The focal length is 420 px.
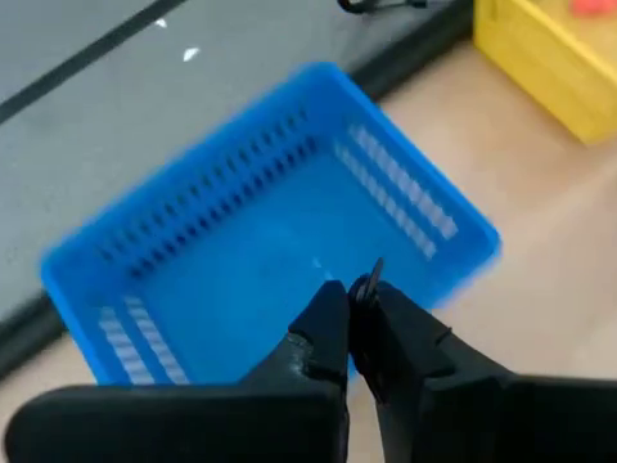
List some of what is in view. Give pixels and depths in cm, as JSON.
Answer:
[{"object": "blue bin", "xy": [270, 220], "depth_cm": 22.5}]

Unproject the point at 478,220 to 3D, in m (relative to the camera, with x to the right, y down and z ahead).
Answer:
(0.066, -0.004, 0.161)

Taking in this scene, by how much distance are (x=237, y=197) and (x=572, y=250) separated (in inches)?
6.82

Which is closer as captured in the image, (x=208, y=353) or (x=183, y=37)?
(x=208, y=353)

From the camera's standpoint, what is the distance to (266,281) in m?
0.21

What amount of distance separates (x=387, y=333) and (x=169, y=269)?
168 mm

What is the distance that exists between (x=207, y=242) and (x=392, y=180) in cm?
10.1

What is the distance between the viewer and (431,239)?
0.649 feet

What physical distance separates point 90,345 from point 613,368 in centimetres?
22.6

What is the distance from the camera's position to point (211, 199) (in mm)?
208

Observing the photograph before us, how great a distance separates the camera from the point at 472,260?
0.17 metres

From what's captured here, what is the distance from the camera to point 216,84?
0.97 metres

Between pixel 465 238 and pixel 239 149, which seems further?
pixel 239 149

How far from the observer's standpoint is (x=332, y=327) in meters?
0.08

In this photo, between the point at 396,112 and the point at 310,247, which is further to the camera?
the point at 396,112

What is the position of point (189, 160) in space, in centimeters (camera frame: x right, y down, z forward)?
(-5.2, -3.1, 18.3)

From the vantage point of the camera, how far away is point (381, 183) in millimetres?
205

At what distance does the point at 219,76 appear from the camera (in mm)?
974
